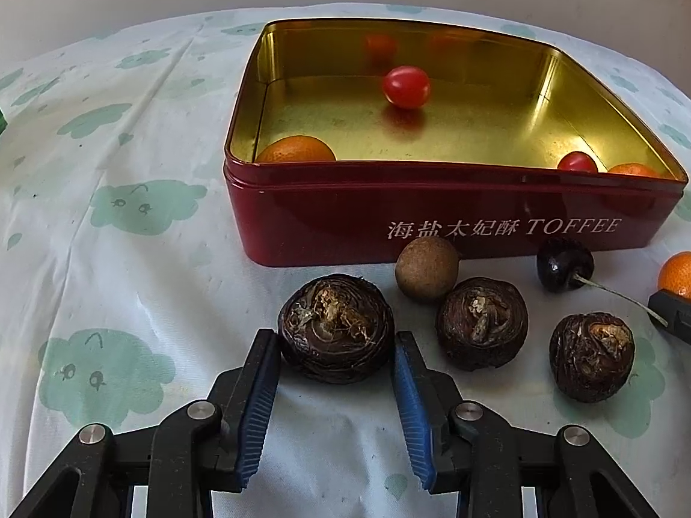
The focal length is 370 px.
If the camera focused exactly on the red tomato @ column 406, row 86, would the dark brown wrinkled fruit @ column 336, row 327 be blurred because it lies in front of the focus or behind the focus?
in front of the focus
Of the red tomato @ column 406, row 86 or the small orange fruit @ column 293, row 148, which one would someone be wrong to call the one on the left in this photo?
the red tomato
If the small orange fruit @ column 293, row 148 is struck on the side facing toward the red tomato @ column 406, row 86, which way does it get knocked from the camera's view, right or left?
left
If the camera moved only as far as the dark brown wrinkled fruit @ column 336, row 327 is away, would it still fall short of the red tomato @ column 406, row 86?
yes
